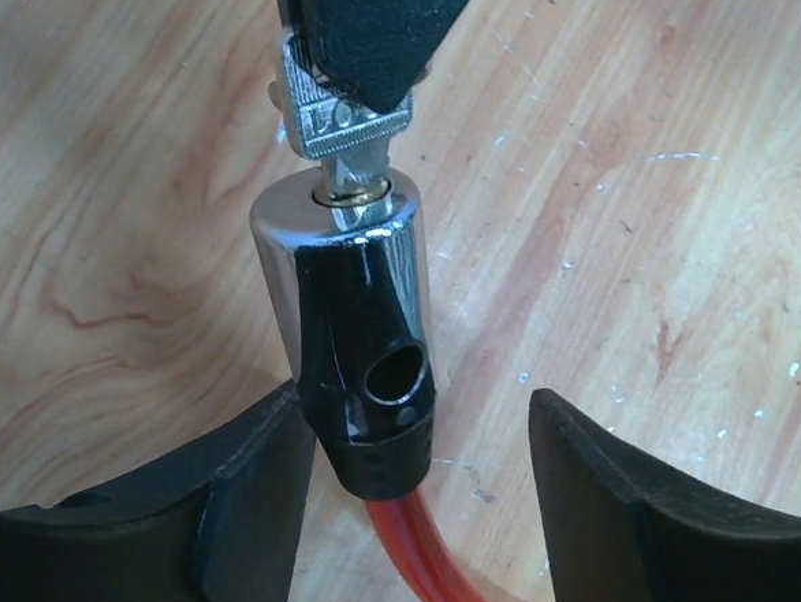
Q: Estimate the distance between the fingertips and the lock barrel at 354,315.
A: I estimate 71 mm.
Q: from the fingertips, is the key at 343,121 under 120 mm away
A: Yep.
